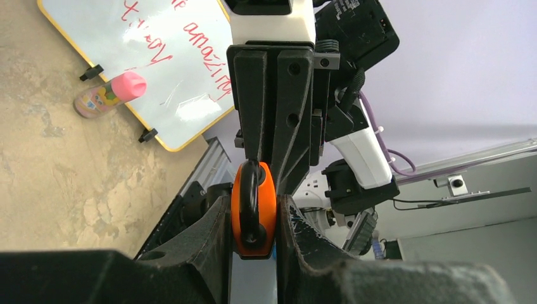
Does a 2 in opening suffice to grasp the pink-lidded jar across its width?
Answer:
yes
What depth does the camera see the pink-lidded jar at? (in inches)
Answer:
around 16.7 in
